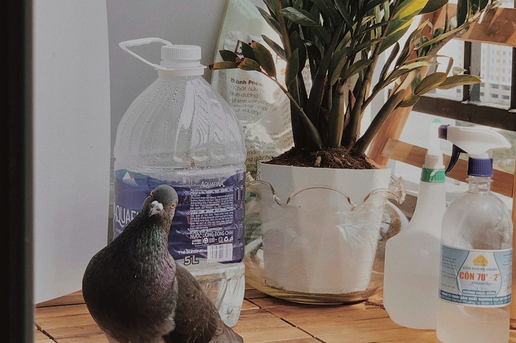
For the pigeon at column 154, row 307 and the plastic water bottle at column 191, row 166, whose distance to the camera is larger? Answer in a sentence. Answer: Between the pigeon at column 154, row 307 and the plastic water bottle at column 191, row 166, the object deeper in the scene is the plastic water bottle.
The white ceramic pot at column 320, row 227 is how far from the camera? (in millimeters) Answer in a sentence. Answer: The white ceramic pot at column 320, row 227 is at a depth of 1784 mm.
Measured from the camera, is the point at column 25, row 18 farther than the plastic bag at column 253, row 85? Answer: nope
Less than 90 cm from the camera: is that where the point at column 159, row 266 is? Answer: nope
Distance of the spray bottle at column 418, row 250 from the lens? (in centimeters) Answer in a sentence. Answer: From the viewpoint of this photo, the spray bottle at column 418, row 250 is 173 cm away.
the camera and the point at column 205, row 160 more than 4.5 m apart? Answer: nope
